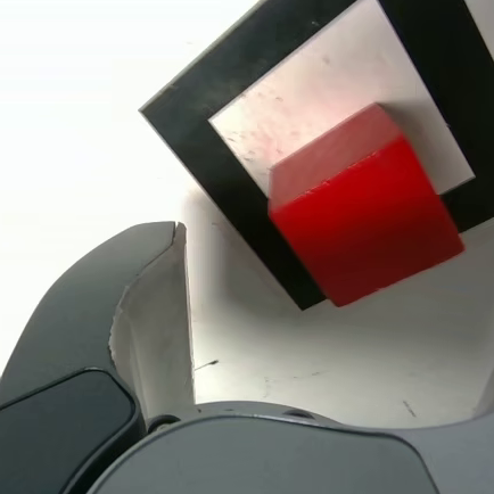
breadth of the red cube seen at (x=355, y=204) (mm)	39
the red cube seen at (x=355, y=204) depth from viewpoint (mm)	121
